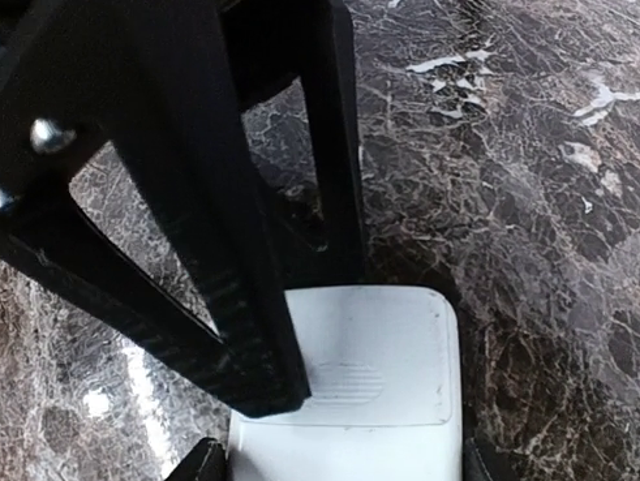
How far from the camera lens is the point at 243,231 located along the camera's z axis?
6.3 cm

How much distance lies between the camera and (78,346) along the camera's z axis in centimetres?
13.3

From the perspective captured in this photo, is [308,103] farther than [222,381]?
Yes

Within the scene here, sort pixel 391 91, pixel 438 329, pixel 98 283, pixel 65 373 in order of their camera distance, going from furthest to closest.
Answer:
pixel 391 91 → pixel 65 373 → pixel 438 329 → pixel 98 283

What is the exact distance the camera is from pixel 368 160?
15.3 cm

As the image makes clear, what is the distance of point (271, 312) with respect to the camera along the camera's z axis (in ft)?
0.234

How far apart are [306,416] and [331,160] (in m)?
0.061

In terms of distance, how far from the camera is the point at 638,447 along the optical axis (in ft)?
0.295

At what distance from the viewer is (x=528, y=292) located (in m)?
0.119

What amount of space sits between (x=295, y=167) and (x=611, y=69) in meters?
0.149

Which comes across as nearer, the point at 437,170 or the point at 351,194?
the point at 351,194

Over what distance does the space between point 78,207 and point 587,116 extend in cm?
17.3

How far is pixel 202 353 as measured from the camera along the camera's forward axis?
0.260 feet

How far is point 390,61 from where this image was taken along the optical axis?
180mm

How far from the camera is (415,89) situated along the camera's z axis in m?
0.169

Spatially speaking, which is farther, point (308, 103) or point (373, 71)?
point (373, 71)

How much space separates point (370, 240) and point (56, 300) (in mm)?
115

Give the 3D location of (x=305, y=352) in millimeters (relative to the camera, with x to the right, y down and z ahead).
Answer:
(-3, 26, 103)

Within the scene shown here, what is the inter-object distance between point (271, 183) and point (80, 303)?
91mm

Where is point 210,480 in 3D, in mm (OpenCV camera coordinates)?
(-23, 49, 81)

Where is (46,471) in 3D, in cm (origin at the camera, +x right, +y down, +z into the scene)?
(-8.8, 7.3, 11.2)

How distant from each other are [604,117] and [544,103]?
2.6 centimetres

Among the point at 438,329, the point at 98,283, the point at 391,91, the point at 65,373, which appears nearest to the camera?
the point at 98,283
